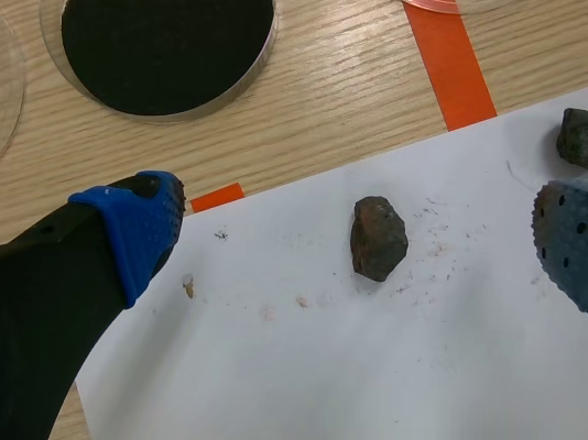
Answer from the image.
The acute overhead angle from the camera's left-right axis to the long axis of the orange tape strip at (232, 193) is 18 degrees.
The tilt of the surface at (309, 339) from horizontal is 0 degrees.
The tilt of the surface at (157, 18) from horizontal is 2 degrees.
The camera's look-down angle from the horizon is 88 degrees.
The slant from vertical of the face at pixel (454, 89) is 89 degrees.
